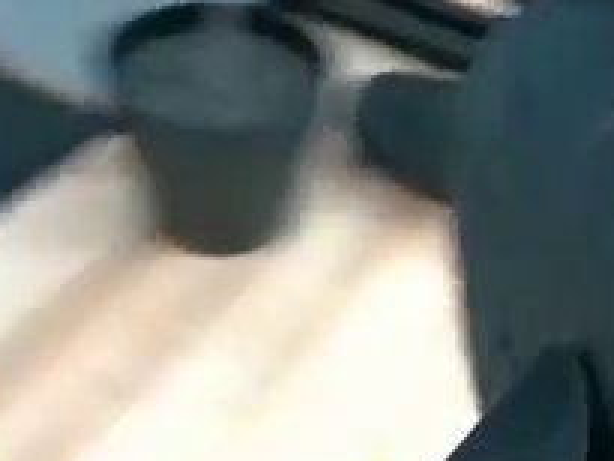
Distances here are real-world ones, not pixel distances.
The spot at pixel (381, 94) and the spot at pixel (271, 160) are 14.4cm apart.
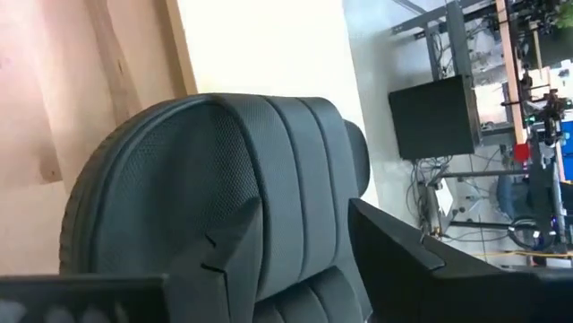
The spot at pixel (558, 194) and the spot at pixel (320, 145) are 296.1cm apart.
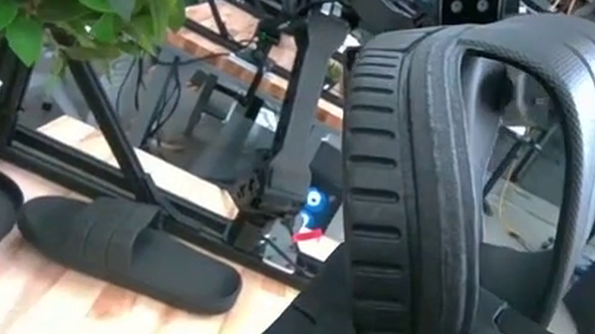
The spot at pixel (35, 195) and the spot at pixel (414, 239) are 67.1cm apart.
